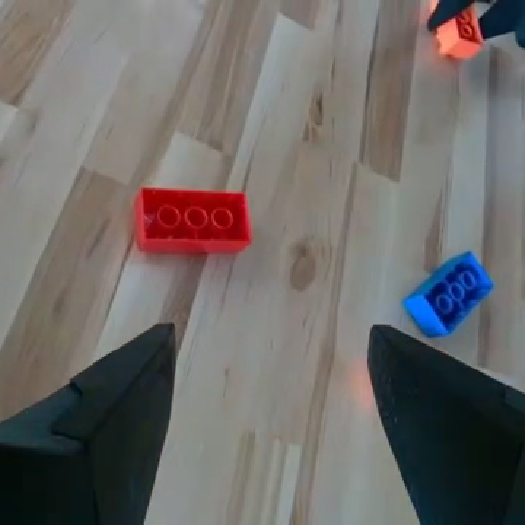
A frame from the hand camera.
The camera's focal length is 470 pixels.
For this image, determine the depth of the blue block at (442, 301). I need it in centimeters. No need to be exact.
33

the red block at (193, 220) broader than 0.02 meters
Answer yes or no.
Yes.

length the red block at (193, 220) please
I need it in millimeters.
66

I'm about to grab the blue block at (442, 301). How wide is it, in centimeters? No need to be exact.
4

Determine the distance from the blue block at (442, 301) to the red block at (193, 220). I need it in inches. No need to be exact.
7

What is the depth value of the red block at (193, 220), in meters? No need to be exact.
0.28

